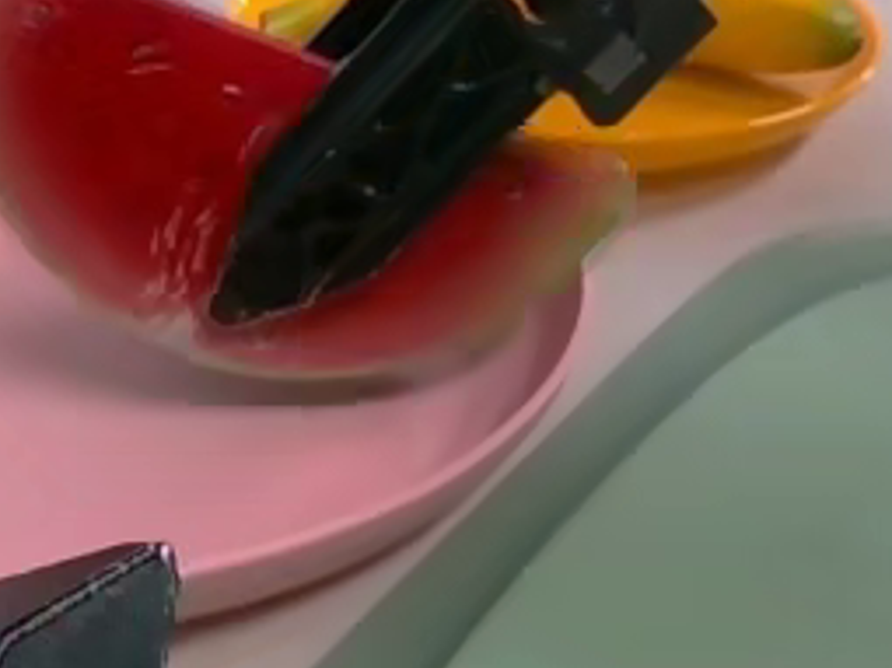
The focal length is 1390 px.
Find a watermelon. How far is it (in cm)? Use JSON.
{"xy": [215, 187], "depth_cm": 25.0}
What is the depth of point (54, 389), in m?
0.28
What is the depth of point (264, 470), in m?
0.26
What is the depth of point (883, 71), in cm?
45.7
